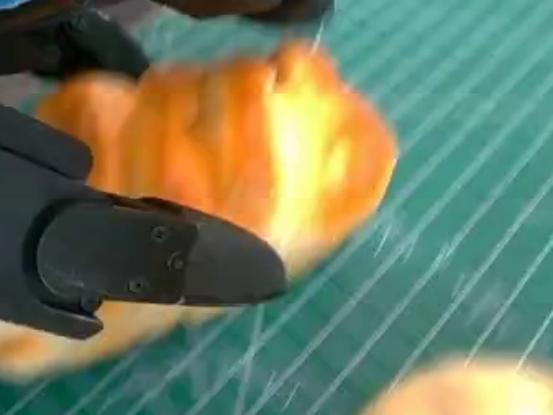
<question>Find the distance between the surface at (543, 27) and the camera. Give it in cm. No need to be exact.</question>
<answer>24cm</answer>
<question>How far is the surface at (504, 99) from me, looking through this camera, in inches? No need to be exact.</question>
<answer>9in</answer>
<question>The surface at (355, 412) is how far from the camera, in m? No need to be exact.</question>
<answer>0.15m</answer>
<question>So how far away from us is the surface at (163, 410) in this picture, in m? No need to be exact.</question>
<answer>0.15m</answer>
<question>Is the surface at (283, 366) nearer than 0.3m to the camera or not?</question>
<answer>yes</answer>
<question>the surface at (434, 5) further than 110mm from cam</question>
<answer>yes</answer>
